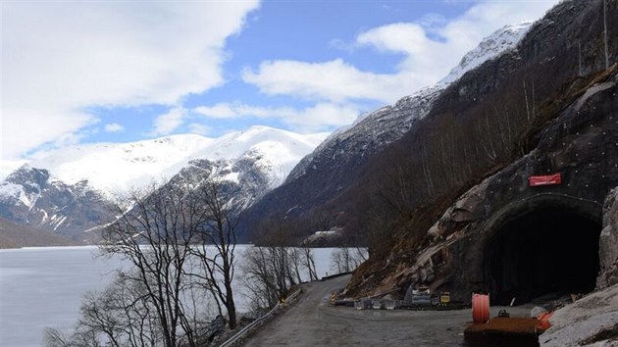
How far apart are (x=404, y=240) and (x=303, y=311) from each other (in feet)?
31.3

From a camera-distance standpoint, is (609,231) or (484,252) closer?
(609,231)

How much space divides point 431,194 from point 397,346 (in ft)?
145

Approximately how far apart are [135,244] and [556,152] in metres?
25.5

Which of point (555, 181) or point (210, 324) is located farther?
point (210, 324)

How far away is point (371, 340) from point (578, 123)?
1668 cm

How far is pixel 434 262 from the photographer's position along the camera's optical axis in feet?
109

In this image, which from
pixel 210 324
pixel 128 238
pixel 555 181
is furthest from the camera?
pixel 210 324

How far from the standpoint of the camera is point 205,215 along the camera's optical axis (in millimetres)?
38312

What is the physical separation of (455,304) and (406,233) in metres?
10.9

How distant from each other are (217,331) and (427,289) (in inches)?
888

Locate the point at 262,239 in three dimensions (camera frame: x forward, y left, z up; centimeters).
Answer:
(7369, 622, -884)

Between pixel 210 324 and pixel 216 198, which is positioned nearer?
pixel 216 198

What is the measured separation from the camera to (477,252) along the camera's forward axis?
31.5 meters

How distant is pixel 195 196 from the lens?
3972 centimetres

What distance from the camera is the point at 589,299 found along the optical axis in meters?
12.5

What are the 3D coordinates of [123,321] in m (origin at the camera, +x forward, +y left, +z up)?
(64.12, 21.60, -17.16)

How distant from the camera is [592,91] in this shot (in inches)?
1141

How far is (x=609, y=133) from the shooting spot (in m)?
27.7

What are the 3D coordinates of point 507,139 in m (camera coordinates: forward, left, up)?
(56.72, -20.42, 3.48)

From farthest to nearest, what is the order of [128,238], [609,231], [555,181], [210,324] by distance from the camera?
[210,324] → [128,238] → [555,181] → [609,231]

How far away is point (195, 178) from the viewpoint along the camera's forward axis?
4694 cm

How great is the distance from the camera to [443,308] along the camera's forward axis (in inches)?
1196
